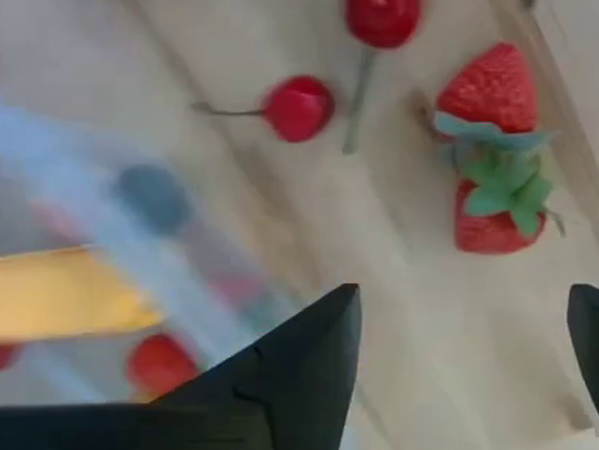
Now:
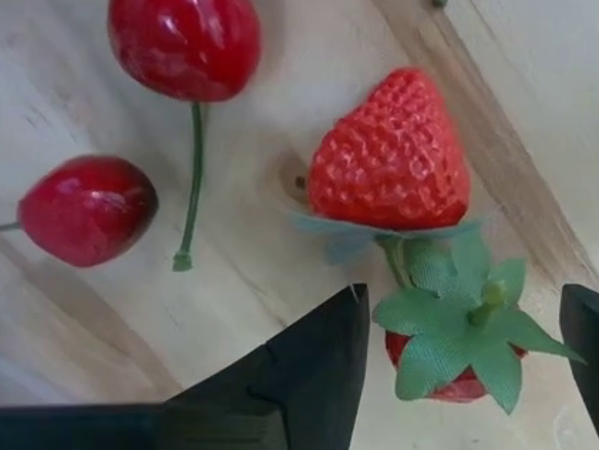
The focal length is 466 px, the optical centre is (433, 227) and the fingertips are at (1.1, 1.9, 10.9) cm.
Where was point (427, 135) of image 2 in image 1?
[520, 81]
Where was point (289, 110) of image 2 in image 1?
[423, 62]
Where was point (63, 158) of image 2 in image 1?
[289, 75]
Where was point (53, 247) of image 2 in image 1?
[280, 124]
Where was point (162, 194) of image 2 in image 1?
[331, 110]
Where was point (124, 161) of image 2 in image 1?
[319, 83]
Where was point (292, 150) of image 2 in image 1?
[418, 89]
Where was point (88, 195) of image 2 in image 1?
[305, 96]
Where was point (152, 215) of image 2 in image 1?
[333, 119]
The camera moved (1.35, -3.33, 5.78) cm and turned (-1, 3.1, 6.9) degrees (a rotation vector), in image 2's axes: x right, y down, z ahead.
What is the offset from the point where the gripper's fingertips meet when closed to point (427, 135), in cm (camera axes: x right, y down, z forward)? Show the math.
Match in image 1: (520, 81)
Lens distortion: small
Corrected for the turn = (520, 81) rotated by (1, -3.1, -6.9) degrees = (476, 65)
Shift in y = 65 - 135 = -70 px
Pixels from centre = 65 - 227 = -162 px
Depth = (focal length * move down - pixels from centre * move ahead) / shift = (466 * (-3.33) - (-162) * 5.78) / (-70) = (-1551.78 - (-936.36)) / (-70) = -615.42 / (-70) = 8.8 cm
Right of the camera = (x - centre x) * depth / focal length = (427 - 433) * 8.8 / 466 = -0.1 cm
Down from the camera = (y - centre y) * depth / focal length = (135 - 227) * 8.8 / 466 = -1.7 cm
From the fingertips = (right, down, depth) - fingertips = (-0.1, -1.7, 8.8) - (1.1, 1.9, 10.9) = (-1.2, -3.6, -2.1) cm
Is that point where the fingertips would close? no
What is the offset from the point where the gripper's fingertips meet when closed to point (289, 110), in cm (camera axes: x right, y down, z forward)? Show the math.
Match in image 1: (423, 62)
Lens distortion: small
Corrected for the turn = (423, 62) rotated by (1, -3.1, -6.9) degrees = (377, 56)
Shift in x = 377 - 289 = 88 px
Pixels from centre = 377 - 433 = -56 px
Depth = (focal length * move right - pixels from centre * move ahead) / shift = (466 * 1.35 - (-56) * 5.78) / 88 = (629.1 - (-323.68)) / 88 = 952.78 / 88 = 10.8 cm
Right of the camera = (x - centre x) * depth / focal length = (289 - 433) * 10.8 / 466 = -3.3 cm
Down from the camera = (y - centre y) * depth / focal length = (110 - 227) * 10.8 / 466 = -2.7 cm
From the fingertips = (right, down, depth) - fingertips = (-3.3, -2.7, 10.8) - (1.1, 1.9, 10.9) = (-4.4, -4.6, -0.1) cm
Is that point where the fingertips would close? no
